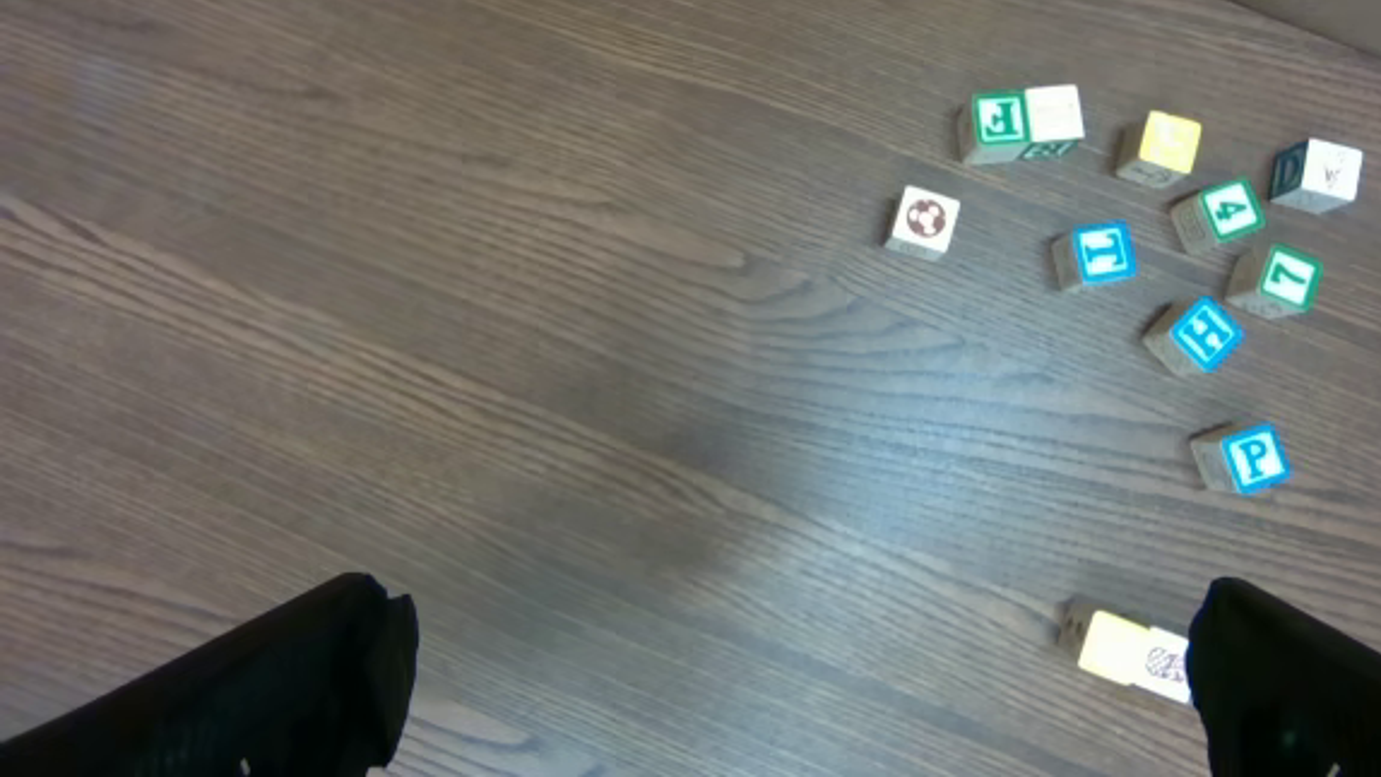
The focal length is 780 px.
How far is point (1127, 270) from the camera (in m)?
0.420
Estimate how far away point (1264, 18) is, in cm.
47.4
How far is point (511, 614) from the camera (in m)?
0.418
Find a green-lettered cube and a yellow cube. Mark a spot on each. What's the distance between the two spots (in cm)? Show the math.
Green-lettered cube: at (1276, 282), depth ≈ 42.3 cm
Yellow cube: at (1158, 159), depth ≈ 42.9 cm
Gap in the image plane ≈ 9.2 cm
Depth gap = 42.9 − 42.3 = 0.6 cm
Straight-line distance = √(gap in the image plane² + depth gap²) = √(9.2² + 0.6²) = 9.2 cm
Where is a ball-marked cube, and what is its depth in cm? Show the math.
Pixel: (1317, 167)
Opposite edges: (1309, 210), (1322, 141)
Apparent size = √((1322 − 1309)² + (210 − 141)²) = 70 px
True size ≈ 3.8 cm
Depth = focal length × true size / apparent size = 780 × 3.8 / 70 = 42.3 cm
